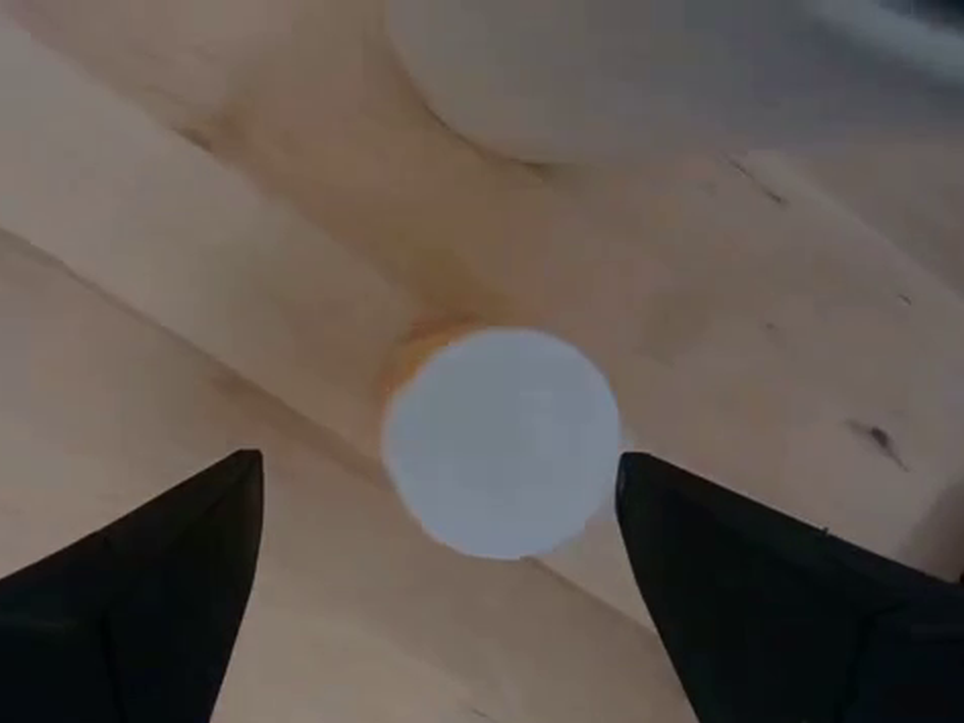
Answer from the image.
Operator: Measure how far the white cap at (502,442) is from the gripper's fingertips. (in mm) Roughly is fine. Format: JSON
Robot: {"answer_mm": 24}
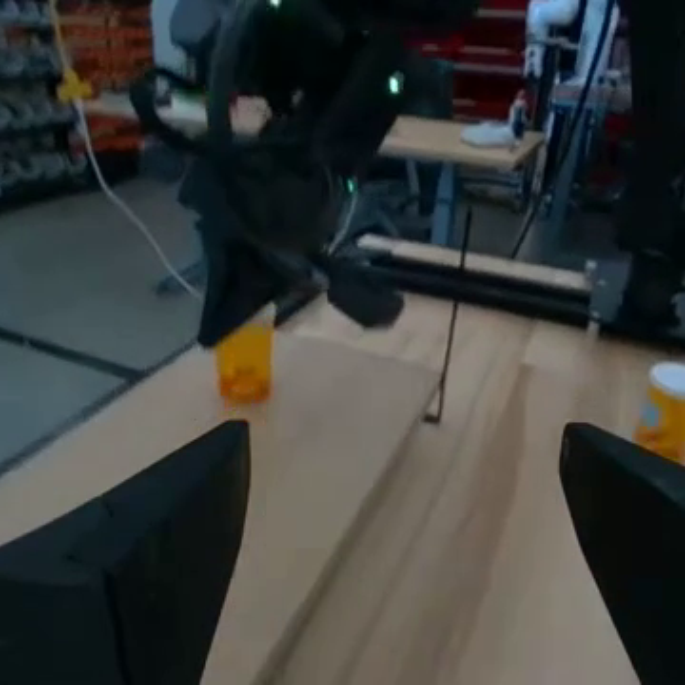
Operator: Measure how far the small orange bottle at (246,362) is from the gripper's fingertips. (in mm) Roughly is fine. Format: JSON
Robot: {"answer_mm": 337}
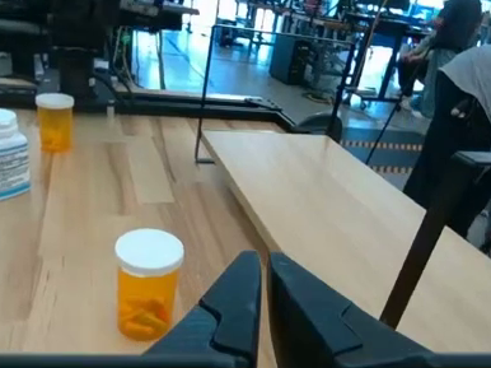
Operator: Measure how far the orange bottle at (146,282) is from the gripper's fingertips. (in mm) Roughly is fine. Format: JSON
Robot: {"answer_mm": 169}
